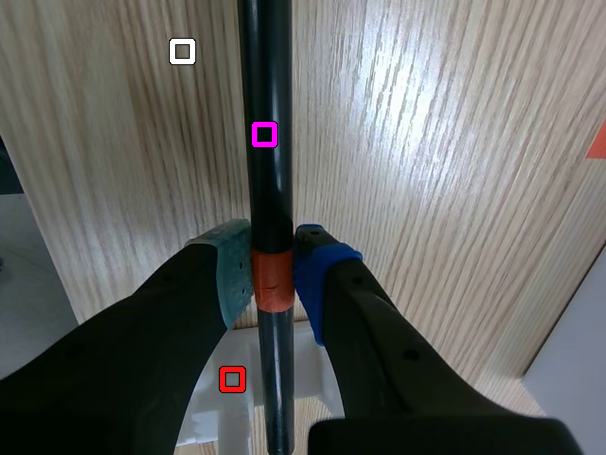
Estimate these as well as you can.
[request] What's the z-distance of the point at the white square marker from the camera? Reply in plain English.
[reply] About 94 mm from the camera.
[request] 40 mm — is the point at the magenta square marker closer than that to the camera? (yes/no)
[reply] no
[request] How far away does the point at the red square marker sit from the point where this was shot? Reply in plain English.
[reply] The point at the red square marker sits about 138 mm away.
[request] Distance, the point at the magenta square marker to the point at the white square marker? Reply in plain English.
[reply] Roughly 33 mm.
